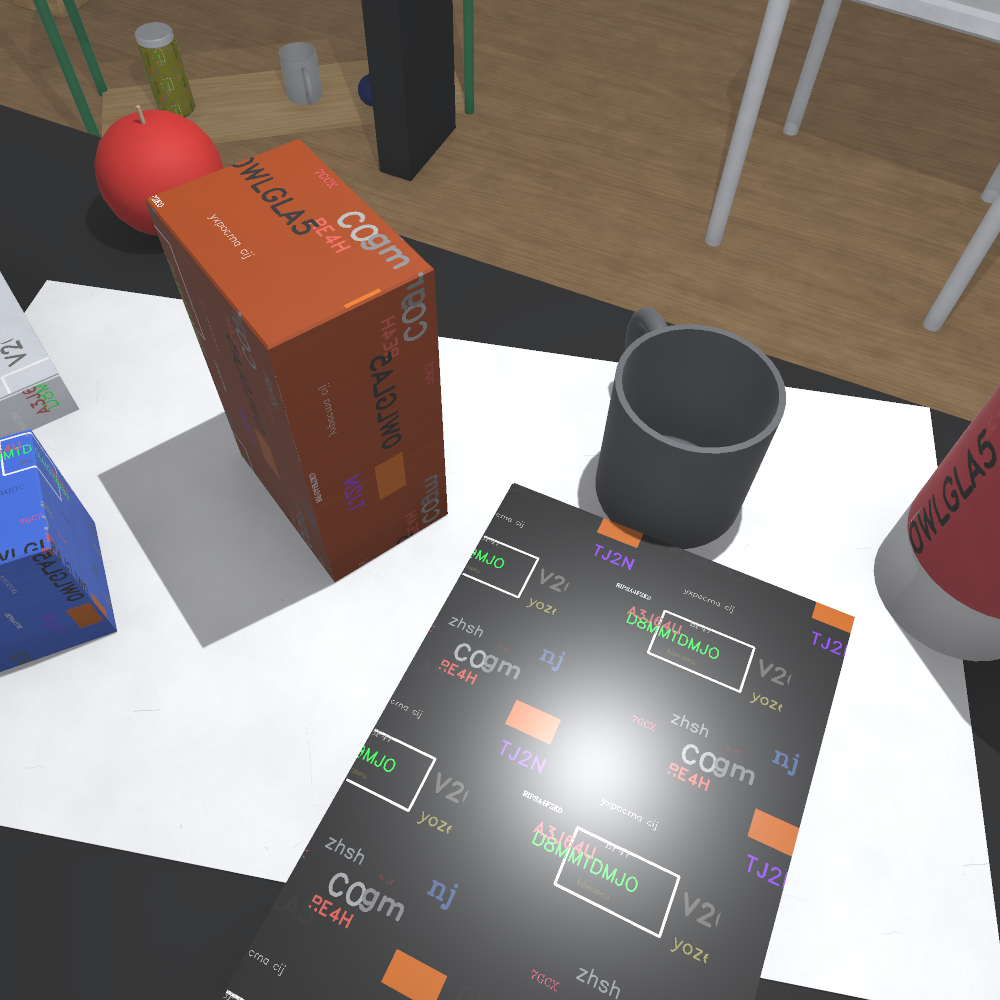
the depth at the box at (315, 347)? 29.1 cm
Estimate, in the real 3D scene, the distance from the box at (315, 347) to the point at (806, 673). 24.2 cm
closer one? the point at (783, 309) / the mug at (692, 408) The mug at (692, 408)
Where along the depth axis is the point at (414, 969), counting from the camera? 30.3 cm
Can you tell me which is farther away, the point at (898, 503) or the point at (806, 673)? The point at (898, 503)
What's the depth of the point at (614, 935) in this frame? 31.0 cm
